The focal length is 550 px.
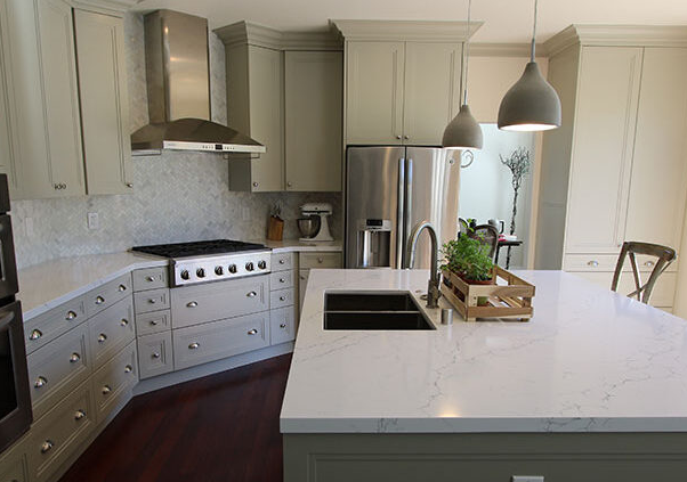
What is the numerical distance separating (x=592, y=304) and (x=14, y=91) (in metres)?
2.85

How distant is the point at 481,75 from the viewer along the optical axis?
16.5 feet

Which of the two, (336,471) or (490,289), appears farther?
(490,289)

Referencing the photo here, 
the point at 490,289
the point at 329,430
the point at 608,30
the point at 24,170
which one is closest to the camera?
the point at 329,430

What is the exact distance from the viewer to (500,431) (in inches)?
47.2

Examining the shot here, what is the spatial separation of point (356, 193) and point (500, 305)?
2.34m

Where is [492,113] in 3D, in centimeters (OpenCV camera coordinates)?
(132, -111, 505)

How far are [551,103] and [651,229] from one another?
9.53 feet

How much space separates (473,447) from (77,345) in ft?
7.01

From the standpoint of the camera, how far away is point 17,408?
6.55 ft

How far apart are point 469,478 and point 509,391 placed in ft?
0.76

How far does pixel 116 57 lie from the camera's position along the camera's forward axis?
356 cm

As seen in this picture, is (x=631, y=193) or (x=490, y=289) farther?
(x=631, y=193)

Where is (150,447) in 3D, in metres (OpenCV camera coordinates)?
(-1.02, 1.09, 2.81)

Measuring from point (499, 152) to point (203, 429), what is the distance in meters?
5.27

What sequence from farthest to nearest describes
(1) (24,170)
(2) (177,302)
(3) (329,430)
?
(2) (177,302)
(1) (24,170)
(3) (329,430)

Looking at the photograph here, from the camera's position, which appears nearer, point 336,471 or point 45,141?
point 336,471

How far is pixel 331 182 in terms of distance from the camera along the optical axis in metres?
4.64

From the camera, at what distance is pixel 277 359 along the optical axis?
4296mm

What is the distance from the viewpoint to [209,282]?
3.75 meters

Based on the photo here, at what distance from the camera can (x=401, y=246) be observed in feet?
14.1

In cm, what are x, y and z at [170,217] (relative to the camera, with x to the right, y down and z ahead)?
(-133, -17, 426)

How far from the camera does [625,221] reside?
4.48 metres
